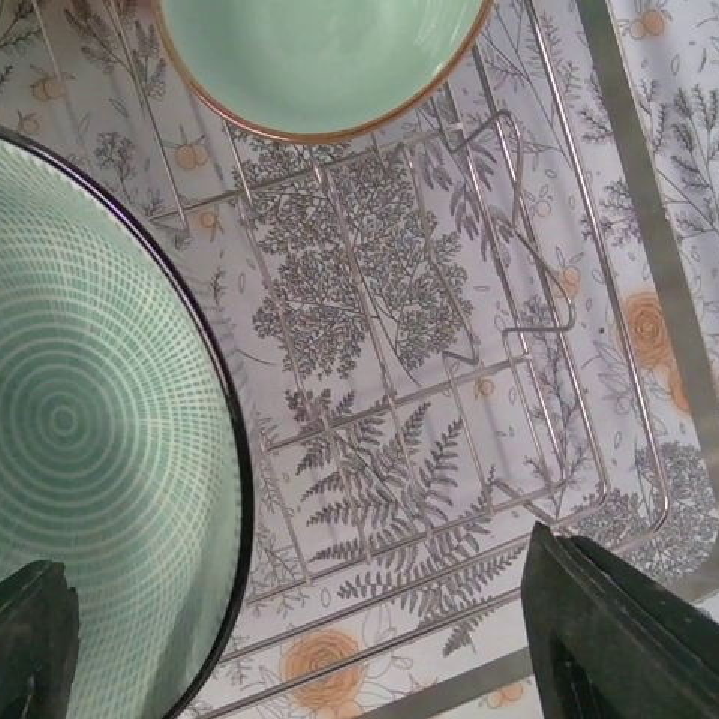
**Question:** tool tip to the bowl near (310, 71), in tool frame
Give it in metres. No need to be exact.
**Answer:** 0.00 right / 0.07 up / 0.21 forward

